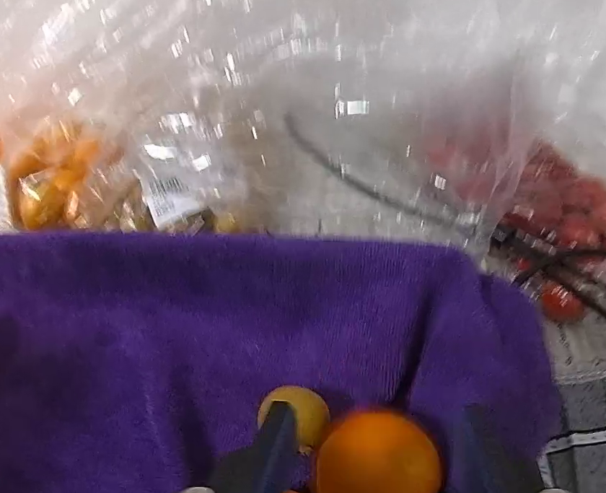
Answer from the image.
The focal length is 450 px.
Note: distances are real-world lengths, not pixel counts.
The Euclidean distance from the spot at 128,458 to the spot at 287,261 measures 0.103 metres.
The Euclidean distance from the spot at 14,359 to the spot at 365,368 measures 0.178 metres.
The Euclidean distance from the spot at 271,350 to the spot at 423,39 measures 0.132 metres.
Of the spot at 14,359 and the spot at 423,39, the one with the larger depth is the spot at 14,359.
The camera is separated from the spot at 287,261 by 0.181 metres.
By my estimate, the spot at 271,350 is 0.180 metres from the camera.
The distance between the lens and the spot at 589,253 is 0.182 metres.
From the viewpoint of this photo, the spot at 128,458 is 0.151 metres away.
